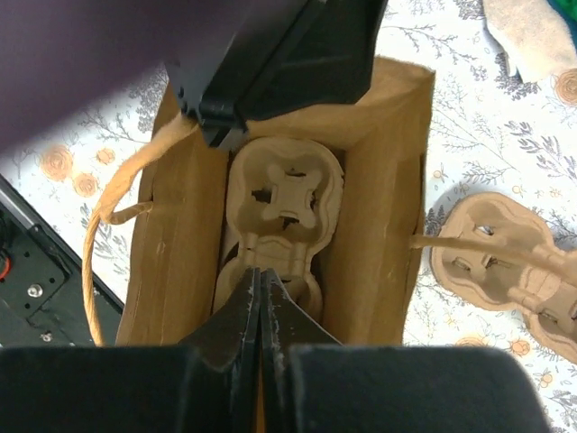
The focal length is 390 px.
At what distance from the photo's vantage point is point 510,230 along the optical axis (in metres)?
0.408

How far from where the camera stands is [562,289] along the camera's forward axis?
43.3 centimetres

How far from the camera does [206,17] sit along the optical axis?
89 millimetres

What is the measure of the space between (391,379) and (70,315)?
1.536 ft

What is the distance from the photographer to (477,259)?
0.430 meters

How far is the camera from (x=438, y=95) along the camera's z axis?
0.439 metres

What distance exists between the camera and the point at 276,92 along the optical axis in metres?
0.136

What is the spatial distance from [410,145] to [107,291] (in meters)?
0.367

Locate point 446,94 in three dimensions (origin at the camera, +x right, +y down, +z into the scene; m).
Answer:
(0.173, -0.134, 0.439)

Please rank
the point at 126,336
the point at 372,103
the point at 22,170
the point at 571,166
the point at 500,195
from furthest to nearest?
the point at 571,166 > the point at 22,170 > the point at 500,195 > the point at 372,103 > the point at 126,336

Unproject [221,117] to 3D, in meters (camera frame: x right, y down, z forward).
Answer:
(-0.018, -0.026, 0.102)

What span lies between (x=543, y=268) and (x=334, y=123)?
292 millimetres

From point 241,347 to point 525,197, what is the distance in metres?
0.460

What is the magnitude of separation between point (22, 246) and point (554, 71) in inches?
23.71

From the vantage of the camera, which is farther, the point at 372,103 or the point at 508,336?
the point at 508,336

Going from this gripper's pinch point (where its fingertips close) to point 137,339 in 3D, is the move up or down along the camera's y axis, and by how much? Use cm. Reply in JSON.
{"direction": "down", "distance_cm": 3.7}

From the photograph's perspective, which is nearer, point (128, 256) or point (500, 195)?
point (500, 195)

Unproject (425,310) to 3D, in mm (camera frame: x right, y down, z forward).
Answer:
(151, 104, 437)

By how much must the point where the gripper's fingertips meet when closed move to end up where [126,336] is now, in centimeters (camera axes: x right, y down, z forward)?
(-6.3, 3.5, 2.4)

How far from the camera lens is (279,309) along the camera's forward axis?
0.315 ft

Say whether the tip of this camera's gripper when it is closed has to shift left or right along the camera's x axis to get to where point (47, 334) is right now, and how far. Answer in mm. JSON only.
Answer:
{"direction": "left", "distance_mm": 256}

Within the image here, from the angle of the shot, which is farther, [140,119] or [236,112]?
[140,119]

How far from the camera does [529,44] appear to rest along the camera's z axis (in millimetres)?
410

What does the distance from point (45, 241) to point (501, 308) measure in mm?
483

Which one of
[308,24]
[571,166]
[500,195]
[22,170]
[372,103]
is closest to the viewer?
[308,24]

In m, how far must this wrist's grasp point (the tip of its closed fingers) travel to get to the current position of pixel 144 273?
0.063

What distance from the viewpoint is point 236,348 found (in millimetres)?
71
